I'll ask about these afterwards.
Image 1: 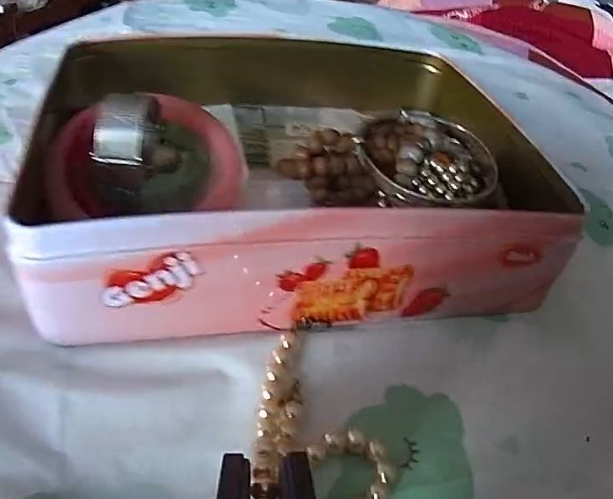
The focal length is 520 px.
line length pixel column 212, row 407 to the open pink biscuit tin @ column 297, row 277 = 45 mm
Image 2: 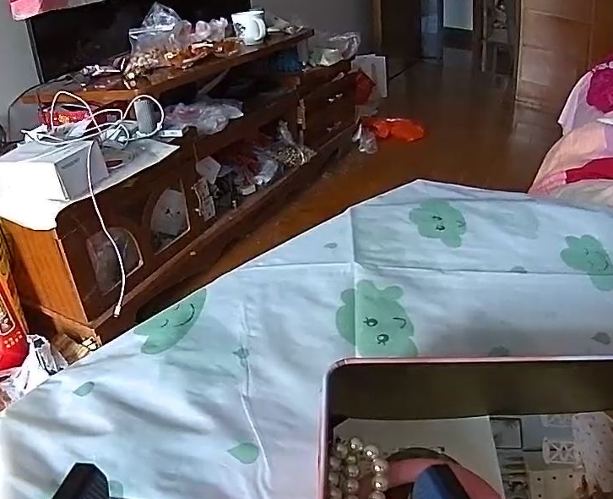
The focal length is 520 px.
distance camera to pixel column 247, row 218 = 1514 mm
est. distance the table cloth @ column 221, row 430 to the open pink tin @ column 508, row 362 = 136 mm
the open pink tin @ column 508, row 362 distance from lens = 215 mm
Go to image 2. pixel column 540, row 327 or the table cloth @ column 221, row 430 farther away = pixel column 540, row 327
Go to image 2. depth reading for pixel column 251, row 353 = 275 mm
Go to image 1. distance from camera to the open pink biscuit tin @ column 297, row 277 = 152 mm
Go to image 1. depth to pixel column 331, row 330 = 169 mm
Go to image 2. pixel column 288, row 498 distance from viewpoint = 204 mm
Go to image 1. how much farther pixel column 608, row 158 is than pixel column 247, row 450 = 187 mm
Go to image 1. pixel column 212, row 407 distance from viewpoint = 140 mm
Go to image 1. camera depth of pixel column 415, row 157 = 211 mm
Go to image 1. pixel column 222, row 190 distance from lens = 194 mm
